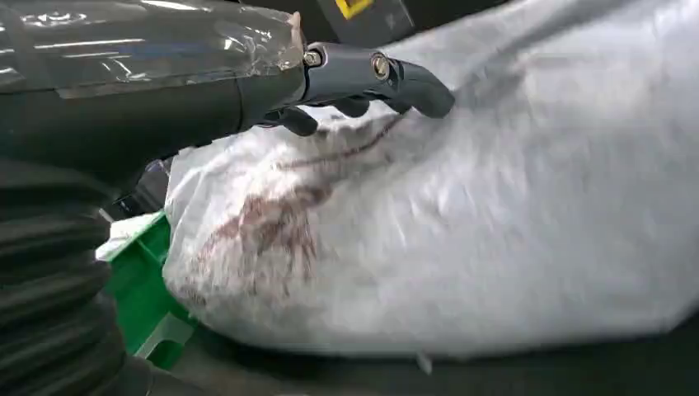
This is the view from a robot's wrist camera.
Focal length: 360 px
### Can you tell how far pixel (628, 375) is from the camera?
about 90 mm

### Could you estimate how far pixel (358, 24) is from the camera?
about 213 mm

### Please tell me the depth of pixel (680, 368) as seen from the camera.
about 86 mm

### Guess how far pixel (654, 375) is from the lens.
about 87 mm

